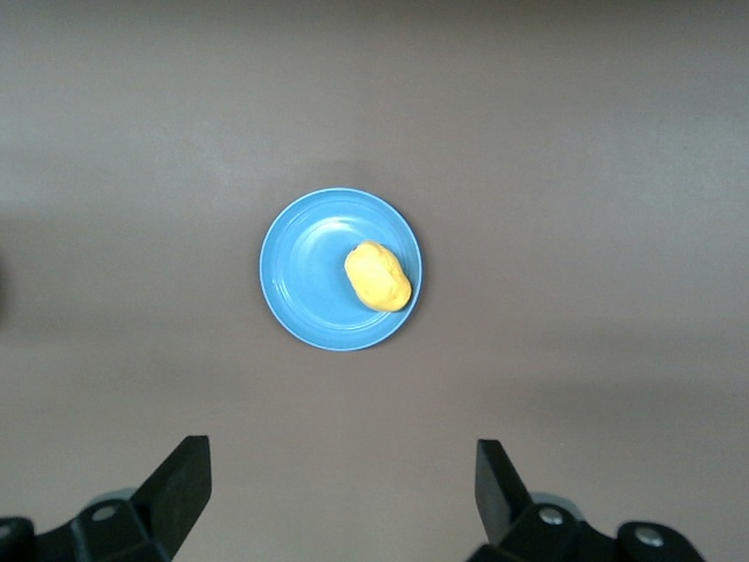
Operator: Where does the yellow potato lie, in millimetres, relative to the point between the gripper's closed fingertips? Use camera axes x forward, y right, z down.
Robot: (358, 15, -58)
